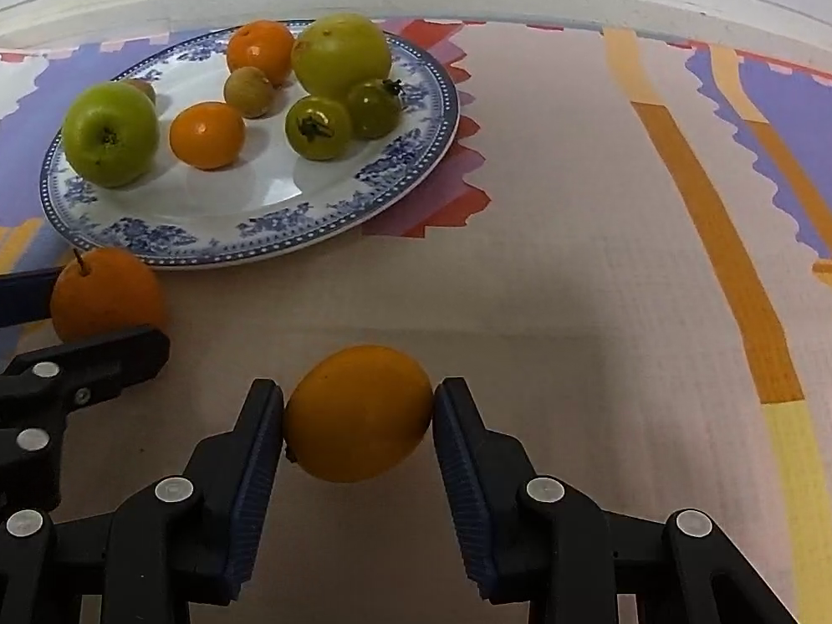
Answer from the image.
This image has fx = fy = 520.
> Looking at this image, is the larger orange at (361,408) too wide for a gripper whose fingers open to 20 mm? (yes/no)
Yes.
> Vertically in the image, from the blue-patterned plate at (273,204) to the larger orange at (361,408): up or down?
Down.
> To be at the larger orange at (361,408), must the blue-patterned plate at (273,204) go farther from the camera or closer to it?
Closer.
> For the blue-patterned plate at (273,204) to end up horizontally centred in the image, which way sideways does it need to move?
Right.
